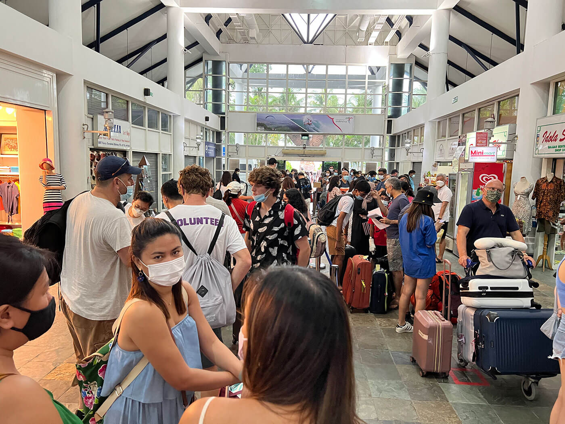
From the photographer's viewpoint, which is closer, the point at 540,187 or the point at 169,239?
the point at 169,239

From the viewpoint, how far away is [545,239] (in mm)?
7707

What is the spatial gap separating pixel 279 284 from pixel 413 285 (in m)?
3.85

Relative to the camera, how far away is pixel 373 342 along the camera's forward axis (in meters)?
4.28

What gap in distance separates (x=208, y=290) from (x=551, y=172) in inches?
314

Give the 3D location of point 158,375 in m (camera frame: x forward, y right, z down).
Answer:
(1.50, -0.50, 0.65)

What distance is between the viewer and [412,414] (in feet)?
9.70

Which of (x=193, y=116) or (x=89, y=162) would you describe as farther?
(x=193, y=116)

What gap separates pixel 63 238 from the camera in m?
2.55

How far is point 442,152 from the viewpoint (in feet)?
44.4

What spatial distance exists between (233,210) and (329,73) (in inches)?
721

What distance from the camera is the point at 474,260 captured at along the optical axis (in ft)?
12.4

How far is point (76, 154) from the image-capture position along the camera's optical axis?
775cm

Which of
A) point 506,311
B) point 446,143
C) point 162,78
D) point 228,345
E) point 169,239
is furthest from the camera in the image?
point 162,78

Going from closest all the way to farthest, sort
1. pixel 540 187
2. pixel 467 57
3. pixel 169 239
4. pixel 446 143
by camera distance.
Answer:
pixel 169 239 < pixel 540 187 < pixel 446 143 < pixel 467 57

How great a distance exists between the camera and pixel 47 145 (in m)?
7.23

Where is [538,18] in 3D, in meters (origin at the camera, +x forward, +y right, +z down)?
(7.63, 5.20, -3.94)

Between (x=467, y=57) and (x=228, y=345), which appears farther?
(x=467, y=57)

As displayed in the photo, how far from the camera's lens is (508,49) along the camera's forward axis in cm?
1309

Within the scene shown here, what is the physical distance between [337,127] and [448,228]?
40.3ft

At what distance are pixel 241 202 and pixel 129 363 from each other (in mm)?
3561

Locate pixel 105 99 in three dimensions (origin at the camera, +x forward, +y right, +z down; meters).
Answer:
(9.88, -4.66, -2.95)

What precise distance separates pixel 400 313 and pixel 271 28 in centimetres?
2014
